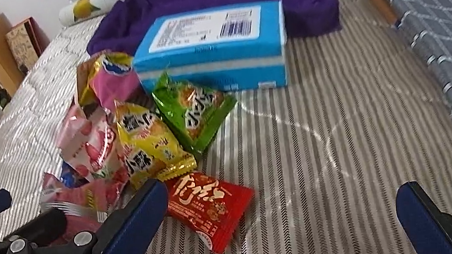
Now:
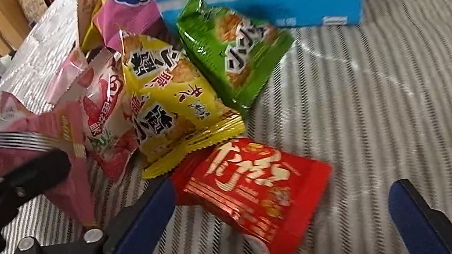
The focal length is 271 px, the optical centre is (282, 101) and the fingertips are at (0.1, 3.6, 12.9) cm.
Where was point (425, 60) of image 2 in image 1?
[334, 111]
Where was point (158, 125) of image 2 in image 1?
[142, 163]
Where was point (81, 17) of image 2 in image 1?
[79, 79]
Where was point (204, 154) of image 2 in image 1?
[172, 182]
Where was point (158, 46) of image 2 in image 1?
[140, 111]
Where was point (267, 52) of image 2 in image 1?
[215, 113]
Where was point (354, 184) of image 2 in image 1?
[272, 202]
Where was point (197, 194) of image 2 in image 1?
[168, 207]
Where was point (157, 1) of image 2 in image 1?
[137, 72]
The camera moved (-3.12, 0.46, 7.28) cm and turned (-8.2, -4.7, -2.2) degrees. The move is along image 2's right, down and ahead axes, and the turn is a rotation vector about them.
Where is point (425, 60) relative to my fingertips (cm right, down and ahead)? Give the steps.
Match in image 1: (334, 111)
Lens distortion: too large to triangulate
Depth: about 17.1 cm
Right of the camera: about 10.1 cm
Down from the camera: about -2.9 cm
Offset = (right, down, depth) - fingertips = (10.1, -2.9, 17.1) - (0.1, 3.6, 12.9) = (10.0, -6.5, 4.2) cm
Between the fingers? no
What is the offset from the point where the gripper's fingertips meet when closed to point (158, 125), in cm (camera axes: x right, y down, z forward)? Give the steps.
Match in image 1: (142, 163)
Lens distortion: too large to triangulate
Depth: about 13.2 cm
Right of the camera: about -6.6 cm
Down from the camera: about 1.2 cm
Offset = (right, down, depth) - fingertips = (-6.6, 1.2, 13.2) - (0.1, 3.6, 12.9) = (-6.7, -2.4, 0.3) cm
Between the fingers? no
